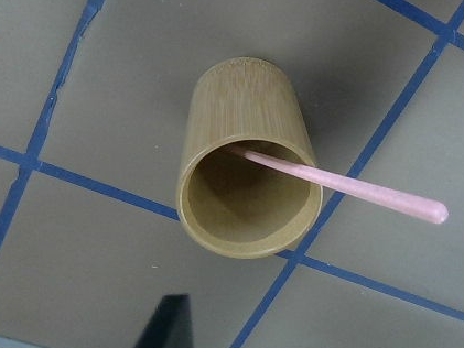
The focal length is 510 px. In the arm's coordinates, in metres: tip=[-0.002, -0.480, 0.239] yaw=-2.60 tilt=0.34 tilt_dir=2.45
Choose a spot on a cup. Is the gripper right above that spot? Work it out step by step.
Cup: pixel (245, 210)
Where the gripper would land: (288, 89)
Gap right in the picture ~ -0.034 m
Gap up in the picture ~ -0.070 m
Picture right, in the arm's axes = (cos(yaw), sin(yaw)) = (cos(-2.60), sin(-2.60)) = (-0.857, -0.516)
Picture up, in the arm's axes = (-sin(yaw), cos(yaw)) = (0.516, -0.857)
Move = gap right * picture right + gap up * picture up = -0.034 * (-0.857, -0.516) + (-0.070) * (0.516, -0.857) = (-0.007, 0.078) m
Goal = tip + move = (-0.002, -0.480) + (-0.007, 0.078) = (-0.009, -0.402) m
Distance to move = sqrt((-0.007)**2 + 0.078**2) = 0.078 m
Lined up (within 0.02 m)? 0.078 >= 0.02, so no
